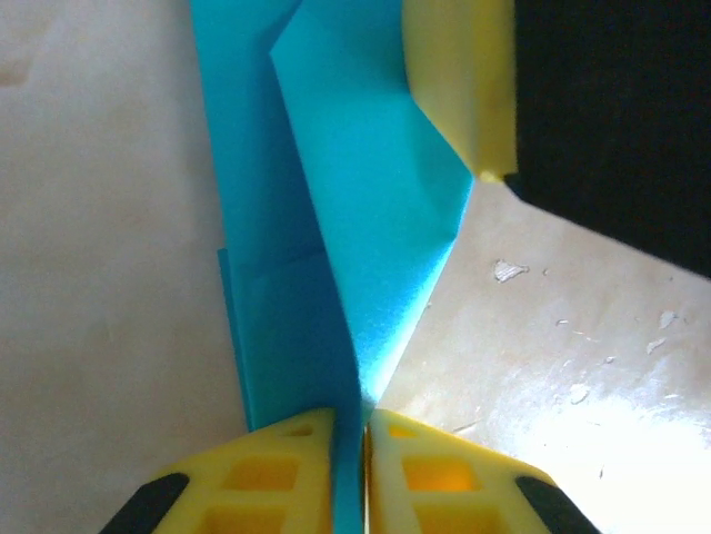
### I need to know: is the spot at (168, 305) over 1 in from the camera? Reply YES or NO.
YES

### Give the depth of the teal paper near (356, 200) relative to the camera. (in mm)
Looks like 80 mm.

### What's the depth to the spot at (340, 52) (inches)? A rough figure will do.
The spot at (340, 52) sits about 3 in away.

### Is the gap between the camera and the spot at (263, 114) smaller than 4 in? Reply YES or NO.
YES

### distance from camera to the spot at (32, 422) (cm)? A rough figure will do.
7 cm from the camera.

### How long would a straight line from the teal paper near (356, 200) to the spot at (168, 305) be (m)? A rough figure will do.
Close to 0.04 m.

